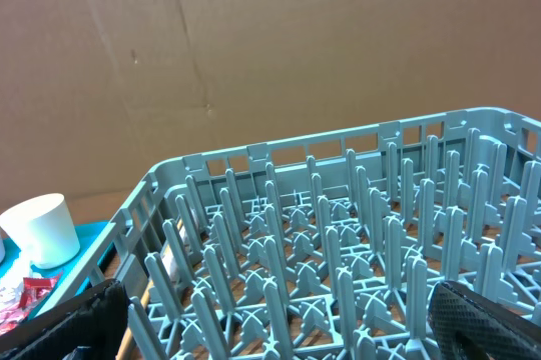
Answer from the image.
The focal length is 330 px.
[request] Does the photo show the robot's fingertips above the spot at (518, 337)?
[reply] yep
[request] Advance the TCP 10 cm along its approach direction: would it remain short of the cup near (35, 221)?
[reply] yep
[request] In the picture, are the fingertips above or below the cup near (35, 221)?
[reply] below
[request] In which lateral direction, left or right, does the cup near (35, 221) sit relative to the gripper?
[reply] left
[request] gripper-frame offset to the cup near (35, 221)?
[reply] 29.0 cm left, 13.4 cm down and 25.2 cm forward
